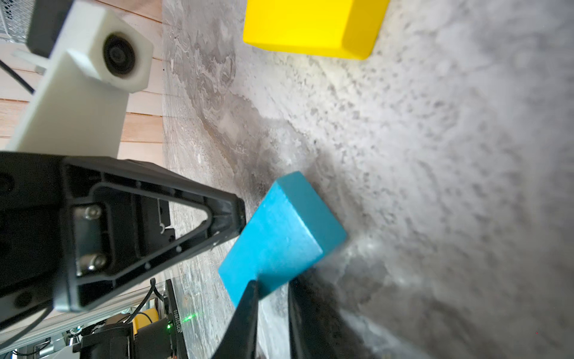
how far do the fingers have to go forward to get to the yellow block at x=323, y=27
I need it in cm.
0.6 centimeters

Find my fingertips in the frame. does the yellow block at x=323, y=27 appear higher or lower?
Higher

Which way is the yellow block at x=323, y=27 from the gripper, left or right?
Right

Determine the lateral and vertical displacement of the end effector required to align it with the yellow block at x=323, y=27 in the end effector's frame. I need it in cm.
1.3 centimeters right, 9.8 centimeters up

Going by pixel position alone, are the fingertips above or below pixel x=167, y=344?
Above

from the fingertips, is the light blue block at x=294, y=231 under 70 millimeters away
Yes

